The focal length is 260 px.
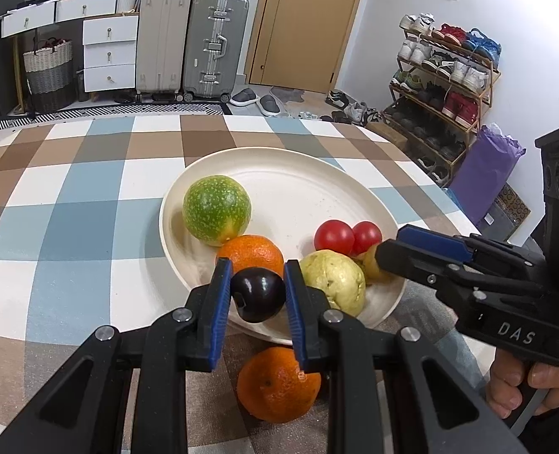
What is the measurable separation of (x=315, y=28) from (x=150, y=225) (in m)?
2.526

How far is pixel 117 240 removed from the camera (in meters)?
0.189

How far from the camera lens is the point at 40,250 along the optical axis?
15.1cm

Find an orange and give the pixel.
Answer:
(278, 383)

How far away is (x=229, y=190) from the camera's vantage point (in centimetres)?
18.6

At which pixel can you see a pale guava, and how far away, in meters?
(334, 280), 0.150 meters

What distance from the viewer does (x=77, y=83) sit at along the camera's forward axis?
1.224m

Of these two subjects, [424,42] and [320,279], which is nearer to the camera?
[320,279]

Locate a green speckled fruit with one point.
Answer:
[217,207]

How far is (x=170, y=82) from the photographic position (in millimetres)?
1477

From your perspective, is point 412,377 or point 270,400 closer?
point 412,377

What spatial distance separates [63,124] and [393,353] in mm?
478

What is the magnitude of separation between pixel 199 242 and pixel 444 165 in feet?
5.718

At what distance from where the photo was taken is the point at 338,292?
5.82 inches

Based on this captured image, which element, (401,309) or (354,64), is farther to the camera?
(354,64)

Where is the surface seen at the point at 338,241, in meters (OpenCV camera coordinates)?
(0.050, 0.013, 0.213)

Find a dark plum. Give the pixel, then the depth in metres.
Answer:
[258,293], 0.115 metres

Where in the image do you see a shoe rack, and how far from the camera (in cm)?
(445, 75), 116.6 cm

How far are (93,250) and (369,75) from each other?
8.499 feet

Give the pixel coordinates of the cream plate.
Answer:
[307,172]

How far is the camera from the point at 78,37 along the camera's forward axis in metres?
0.973

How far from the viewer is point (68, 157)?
0.235 meters

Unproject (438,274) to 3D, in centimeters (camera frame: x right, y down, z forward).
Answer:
(10.2, 3.2, 14.0)
